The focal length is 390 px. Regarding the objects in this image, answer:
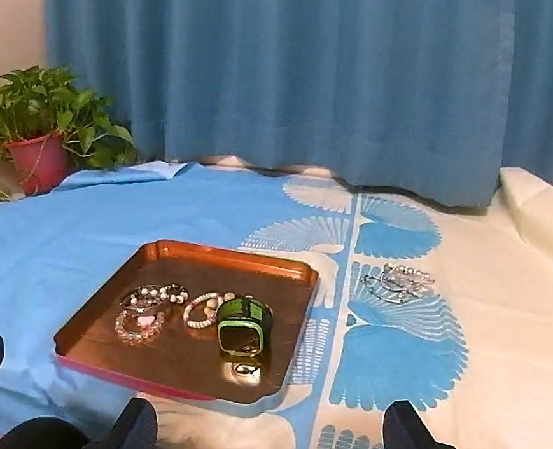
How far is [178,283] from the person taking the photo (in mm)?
491

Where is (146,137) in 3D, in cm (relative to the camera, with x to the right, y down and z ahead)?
(-31.1, -22.2, 90.4)

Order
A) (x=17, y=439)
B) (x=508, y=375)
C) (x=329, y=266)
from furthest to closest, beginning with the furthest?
(x=329, y=266), (x=508, y=375), (x=17, y=439)

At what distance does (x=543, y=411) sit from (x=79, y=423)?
47.5cm

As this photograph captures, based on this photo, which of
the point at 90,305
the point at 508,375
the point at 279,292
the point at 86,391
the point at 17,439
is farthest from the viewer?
the point at 279,292

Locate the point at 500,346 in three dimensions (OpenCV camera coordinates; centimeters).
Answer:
(26.8, 13.2, 39.5)

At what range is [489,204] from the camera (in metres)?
0.73

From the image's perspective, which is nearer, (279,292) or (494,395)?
(494,395)

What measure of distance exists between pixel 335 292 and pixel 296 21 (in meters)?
0.58

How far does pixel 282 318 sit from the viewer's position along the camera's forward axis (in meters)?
0.43

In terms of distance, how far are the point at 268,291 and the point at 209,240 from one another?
161 mm

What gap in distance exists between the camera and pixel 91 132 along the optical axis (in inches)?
29.21

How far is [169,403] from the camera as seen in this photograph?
1.000 ft

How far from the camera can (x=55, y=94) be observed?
710 millimetres

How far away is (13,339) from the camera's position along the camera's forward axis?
0.37 m

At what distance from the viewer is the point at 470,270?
1.818ft

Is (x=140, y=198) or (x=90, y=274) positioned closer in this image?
(x=90, y=274)

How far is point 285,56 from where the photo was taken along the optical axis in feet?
2.54

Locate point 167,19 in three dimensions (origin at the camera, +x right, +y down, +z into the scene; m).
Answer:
(-0.239, -0.479, 0.785)

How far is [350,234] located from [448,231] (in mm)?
199

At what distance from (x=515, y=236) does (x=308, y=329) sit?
1.753ft

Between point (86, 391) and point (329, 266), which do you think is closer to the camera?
point (86, 391)

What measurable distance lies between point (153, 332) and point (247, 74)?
2.075 ft
